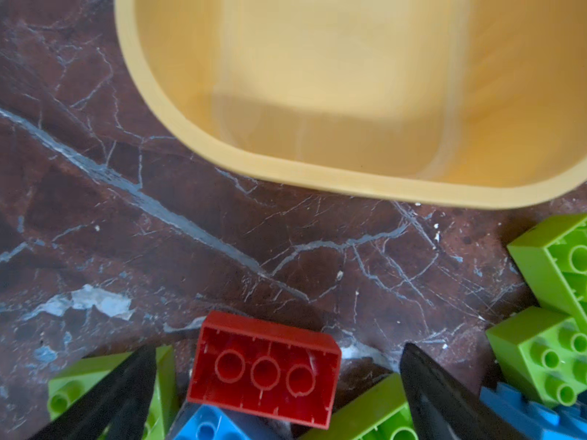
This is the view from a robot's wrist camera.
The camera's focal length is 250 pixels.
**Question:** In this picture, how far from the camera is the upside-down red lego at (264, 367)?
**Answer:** around 115 mm

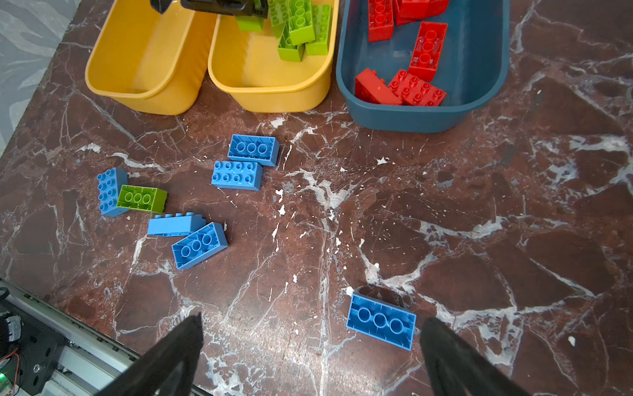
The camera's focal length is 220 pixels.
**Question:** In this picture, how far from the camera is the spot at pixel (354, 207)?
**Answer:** around 279 mm

